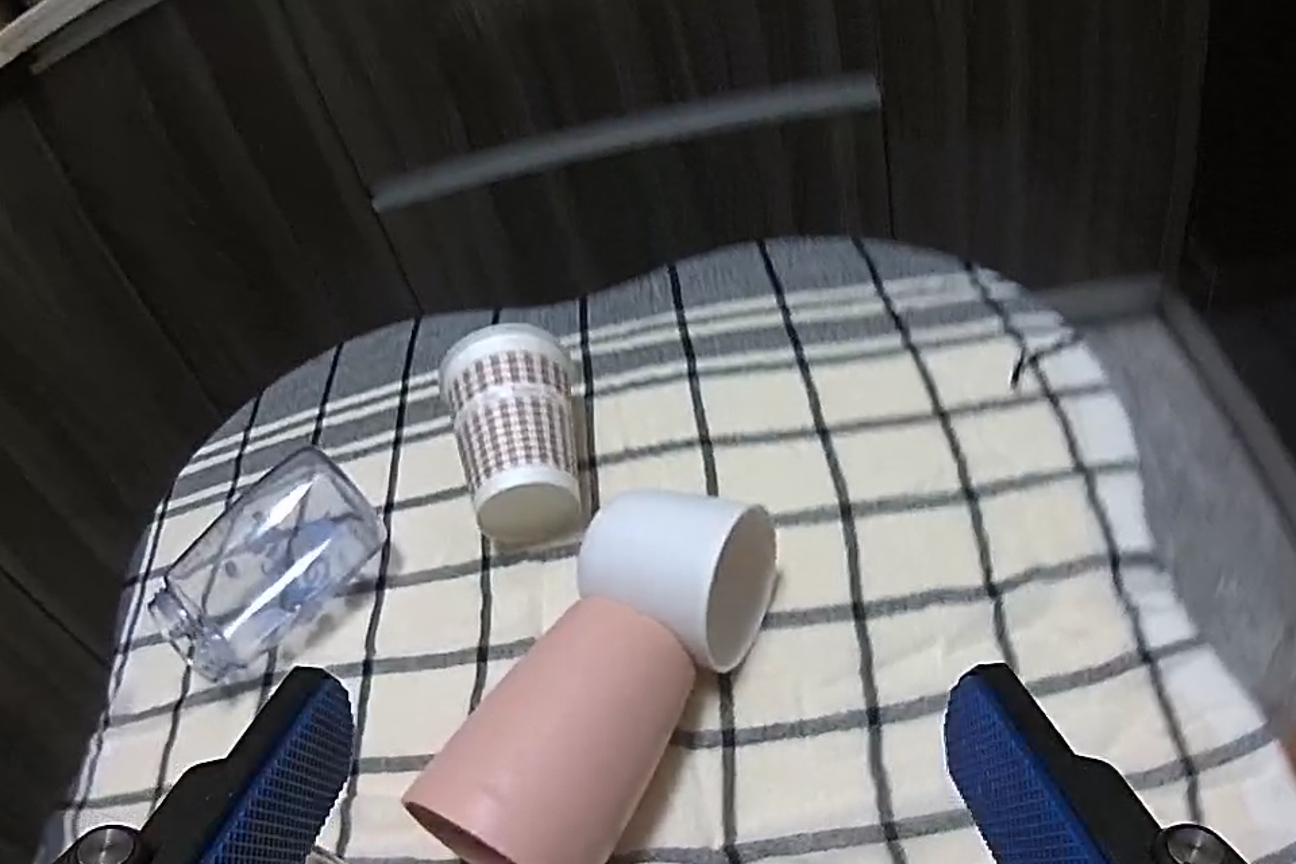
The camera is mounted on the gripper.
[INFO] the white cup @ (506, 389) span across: 2.3 in
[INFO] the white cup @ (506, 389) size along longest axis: 4.5 in
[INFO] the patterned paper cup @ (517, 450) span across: 2.1 in
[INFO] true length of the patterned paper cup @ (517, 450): 3.0 in
